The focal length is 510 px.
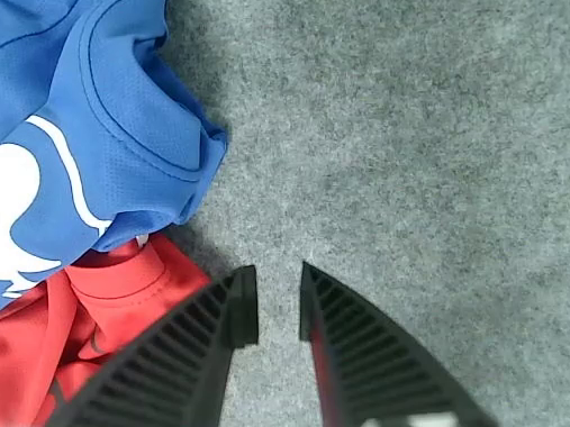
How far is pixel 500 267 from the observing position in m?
0.248

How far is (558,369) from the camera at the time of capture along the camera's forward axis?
256 mm

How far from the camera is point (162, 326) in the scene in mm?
104

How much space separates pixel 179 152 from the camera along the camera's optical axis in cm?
19.4

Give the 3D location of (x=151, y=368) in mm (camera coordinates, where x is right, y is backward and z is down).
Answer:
(-24, -92, 27)

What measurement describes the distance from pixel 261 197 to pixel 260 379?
0.312 feet

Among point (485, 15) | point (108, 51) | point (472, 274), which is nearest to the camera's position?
point (108, 51)

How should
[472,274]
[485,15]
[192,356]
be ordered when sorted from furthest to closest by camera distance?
[472,274], [485,15], [192,356]

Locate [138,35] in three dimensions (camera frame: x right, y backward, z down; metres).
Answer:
(-0.054, -0.187, -0.066)

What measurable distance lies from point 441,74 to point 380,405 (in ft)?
0.607

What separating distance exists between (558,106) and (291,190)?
129 mm

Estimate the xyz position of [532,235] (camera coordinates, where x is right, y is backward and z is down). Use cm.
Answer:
(11.9, -24.4, 1.0)

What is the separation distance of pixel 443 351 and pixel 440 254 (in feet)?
0.164

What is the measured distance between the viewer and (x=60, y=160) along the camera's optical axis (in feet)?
0.648

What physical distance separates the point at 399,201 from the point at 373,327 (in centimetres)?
14.8

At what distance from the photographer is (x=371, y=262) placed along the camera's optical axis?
251 mm

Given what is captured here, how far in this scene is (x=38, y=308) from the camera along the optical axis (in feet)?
0.766

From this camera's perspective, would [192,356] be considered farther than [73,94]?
No

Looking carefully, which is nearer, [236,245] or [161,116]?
[161,116]

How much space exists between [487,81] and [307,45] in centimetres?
8.4

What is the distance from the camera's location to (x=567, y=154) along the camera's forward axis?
236 mm

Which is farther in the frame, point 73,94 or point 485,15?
point 485,15

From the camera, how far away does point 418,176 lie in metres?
0.242
